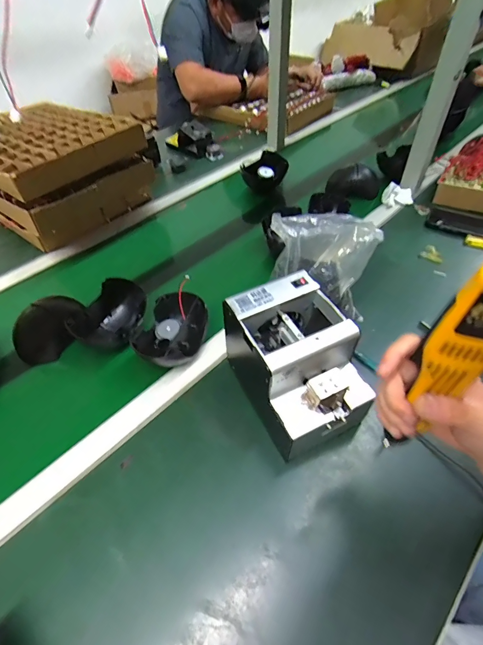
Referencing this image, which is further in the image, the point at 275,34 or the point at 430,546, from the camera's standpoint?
the point at 275,34

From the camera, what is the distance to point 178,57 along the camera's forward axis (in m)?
1.298

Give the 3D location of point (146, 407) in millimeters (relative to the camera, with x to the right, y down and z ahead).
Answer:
(-138, 123, 508)

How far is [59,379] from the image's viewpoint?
26.71 inches

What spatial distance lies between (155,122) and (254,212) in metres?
1.004

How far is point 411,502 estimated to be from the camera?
0.423 metres

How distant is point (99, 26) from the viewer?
6.870ft

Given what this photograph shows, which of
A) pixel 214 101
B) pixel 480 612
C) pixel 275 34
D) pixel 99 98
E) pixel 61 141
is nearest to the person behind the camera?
pixel 480 612

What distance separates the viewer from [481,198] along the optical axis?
0.808m

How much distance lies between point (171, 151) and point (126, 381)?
78.8 centimetres

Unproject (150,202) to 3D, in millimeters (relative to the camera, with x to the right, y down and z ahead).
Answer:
(-230, -305, 888)

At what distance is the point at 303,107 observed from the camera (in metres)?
1.273

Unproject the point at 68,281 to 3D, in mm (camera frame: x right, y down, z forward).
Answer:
(-440, -103, 890)

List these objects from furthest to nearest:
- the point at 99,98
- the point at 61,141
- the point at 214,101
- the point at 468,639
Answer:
the point at 99,98
the point at 214,101
the point at 61,141
the point at 468,639

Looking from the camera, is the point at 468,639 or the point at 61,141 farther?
the point at 61,141

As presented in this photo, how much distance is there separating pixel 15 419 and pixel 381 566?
61.9 cm

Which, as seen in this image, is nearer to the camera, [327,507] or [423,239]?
[327,507]

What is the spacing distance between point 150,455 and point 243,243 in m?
0.467

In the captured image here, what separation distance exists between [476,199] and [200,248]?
675 mm

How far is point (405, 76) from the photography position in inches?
70.24

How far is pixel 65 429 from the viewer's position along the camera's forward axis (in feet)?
2.219

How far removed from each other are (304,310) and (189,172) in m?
0.748

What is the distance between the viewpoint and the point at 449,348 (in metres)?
0.241
